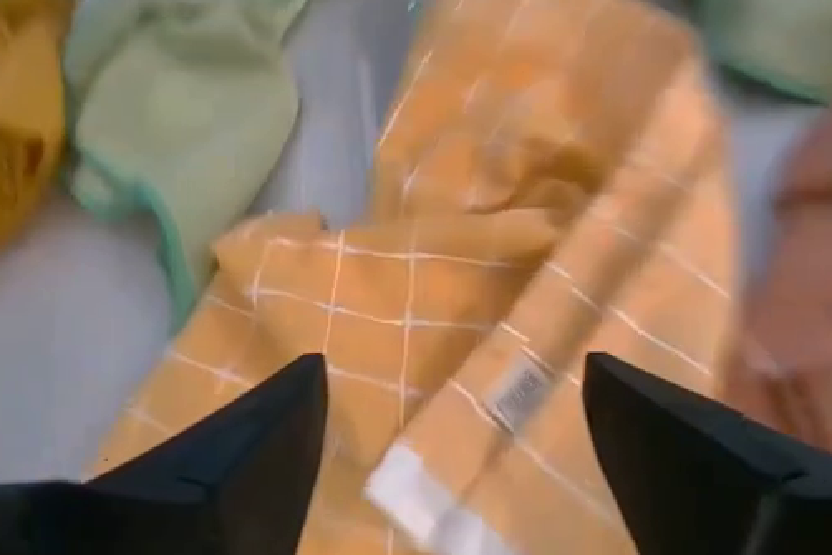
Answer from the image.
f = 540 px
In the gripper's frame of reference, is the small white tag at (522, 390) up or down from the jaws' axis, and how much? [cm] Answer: 6.0 down
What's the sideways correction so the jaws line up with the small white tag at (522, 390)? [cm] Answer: 3.7 right
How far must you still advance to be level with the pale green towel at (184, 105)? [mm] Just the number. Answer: 237
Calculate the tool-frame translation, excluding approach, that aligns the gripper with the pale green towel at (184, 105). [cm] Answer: 14.0 left and 4.3 up
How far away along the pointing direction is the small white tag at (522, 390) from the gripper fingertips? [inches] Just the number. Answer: 3.6
